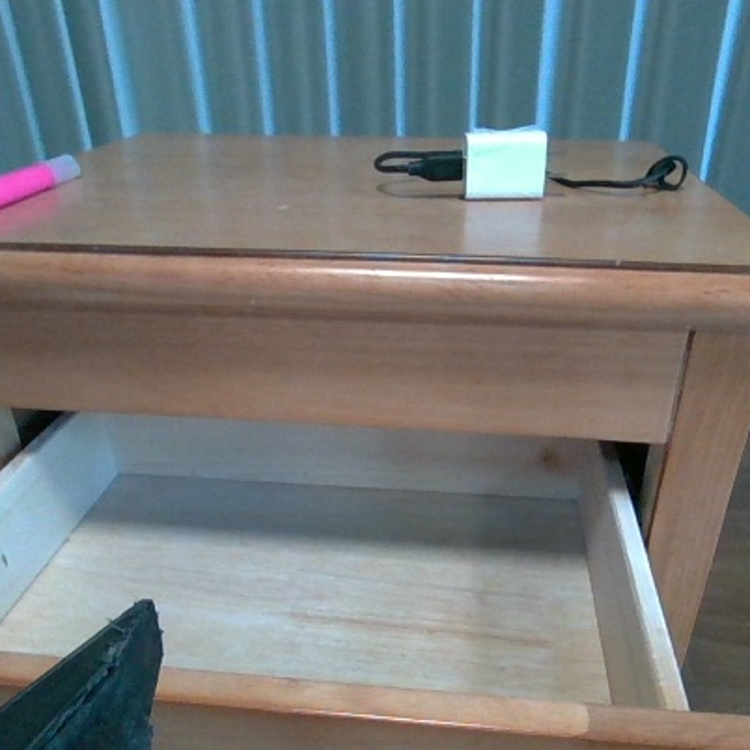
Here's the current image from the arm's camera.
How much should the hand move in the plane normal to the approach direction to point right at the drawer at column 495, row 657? To line the gripper up with the drawer at column 495, row 657 in its own frame, it should move 1.9 inches to the right and 8.8 inches down.
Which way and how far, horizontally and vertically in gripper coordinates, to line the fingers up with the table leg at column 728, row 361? The sideways and vertical offset from the gripper's axis to the table leg at column 728, row 361 is 6.0 inches to the right and 2.7 inches down.
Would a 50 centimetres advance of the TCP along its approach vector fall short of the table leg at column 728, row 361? no
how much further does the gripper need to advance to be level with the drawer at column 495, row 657 Moving straight along its axis, the tool tip reaches the level of the drawer at column 495, row 657 after 8.4 inches.
